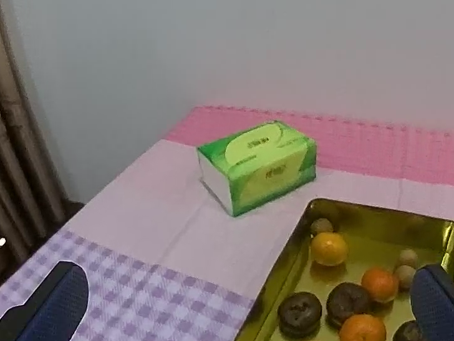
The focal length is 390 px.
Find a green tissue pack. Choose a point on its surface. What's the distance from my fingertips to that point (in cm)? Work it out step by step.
Where the fingertips would meet: at (246, 251), depth ≈ 13.1 cm
Green tissue pack: at (251, 167), depth ≈ 46.7 cm
Forward = object depth − fingertip depth = 46.7 − 13.1 = 33.6 cm
Right of the fingertips ≈ 0.5 cm
Down from the fingertips ≈ -1.5 cm
Total distance = √(forward² + right² + down²) = √(33.6² + 0.5² + (-1.5)²) = 33.6 cm
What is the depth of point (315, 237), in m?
0.394
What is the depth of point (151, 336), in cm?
33.5
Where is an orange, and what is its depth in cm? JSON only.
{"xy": [362, 334], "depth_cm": 28.2}
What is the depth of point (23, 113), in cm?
107.4
